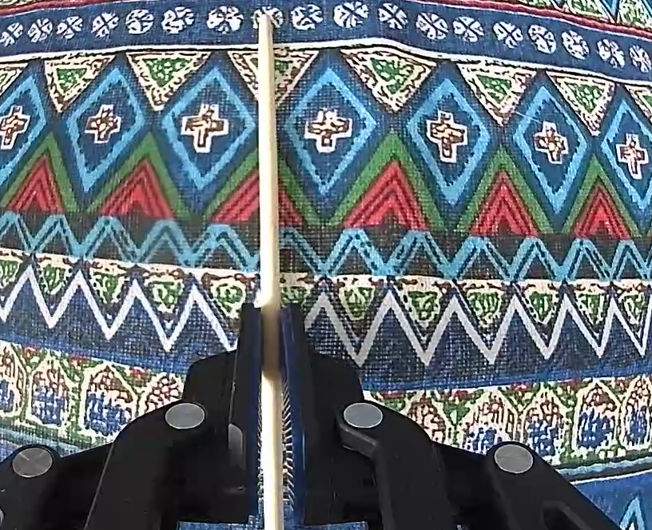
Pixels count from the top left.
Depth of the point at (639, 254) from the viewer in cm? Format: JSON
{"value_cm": 13.8}
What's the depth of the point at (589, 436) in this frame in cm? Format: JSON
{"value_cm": 12.8}
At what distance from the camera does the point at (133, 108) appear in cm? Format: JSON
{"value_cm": 14.1}
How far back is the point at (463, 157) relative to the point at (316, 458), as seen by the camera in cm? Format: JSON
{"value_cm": 6.3}
